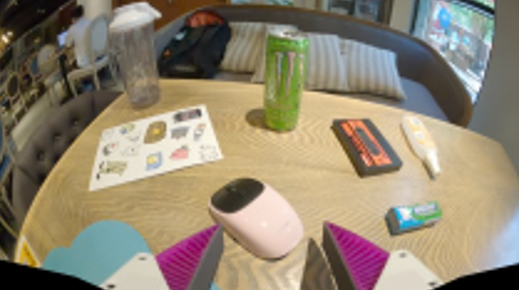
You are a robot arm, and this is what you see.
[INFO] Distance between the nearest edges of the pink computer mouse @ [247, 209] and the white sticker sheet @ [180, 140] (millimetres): 67
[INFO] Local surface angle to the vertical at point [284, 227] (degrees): 63
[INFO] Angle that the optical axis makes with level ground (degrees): 41
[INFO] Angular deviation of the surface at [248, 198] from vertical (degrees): 76
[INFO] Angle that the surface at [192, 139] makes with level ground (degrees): 1
